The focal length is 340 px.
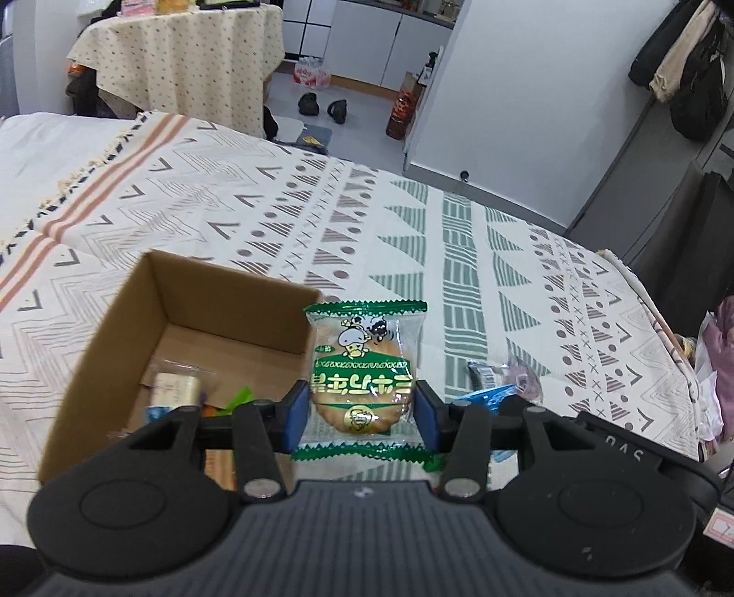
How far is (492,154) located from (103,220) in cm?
149.6

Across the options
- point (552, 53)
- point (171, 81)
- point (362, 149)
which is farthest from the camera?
point (362, 149)

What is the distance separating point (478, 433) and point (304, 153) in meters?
0.593

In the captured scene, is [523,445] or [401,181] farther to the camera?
[401,181]

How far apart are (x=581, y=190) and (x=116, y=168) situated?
179.8cm

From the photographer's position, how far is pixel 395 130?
1721 mm

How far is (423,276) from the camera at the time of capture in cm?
44.2

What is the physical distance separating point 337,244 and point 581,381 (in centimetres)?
38.1

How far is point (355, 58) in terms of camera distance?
2.070 m

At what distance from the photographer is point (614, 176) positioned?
1.197 m

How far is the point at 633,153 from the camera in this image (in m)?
1.052

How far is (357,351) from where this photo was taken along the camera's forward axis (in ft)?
0.483

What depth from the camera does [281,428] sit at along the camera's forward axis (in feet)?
0.325

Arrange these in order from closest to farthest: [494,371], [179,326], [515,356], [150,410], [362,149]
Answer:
[150,410]
[179,326]
[494,371]
[515,356]
[362,149]

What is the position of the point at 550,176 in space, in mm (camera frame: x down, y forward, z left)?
(-616, 1361, -894)

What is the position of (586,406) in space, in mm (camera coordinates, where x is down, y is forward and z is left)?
(132, 364, -295)

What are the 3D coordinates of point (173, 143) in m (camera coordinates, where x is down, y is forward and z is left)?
(-0.306, 0.518, 0.356)

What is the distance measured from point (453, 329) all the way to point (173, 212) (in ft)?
1.326

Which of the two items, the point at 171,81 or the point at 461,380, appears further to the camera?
the point at 171,81

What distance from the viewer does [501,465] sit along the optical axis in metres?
0.290

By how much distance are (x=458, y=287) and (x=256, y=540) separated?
16.90 inches

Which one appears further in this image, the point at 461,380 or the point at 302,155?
the point at 302,155

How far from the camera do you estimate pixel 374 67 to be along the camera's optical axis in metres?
2.103
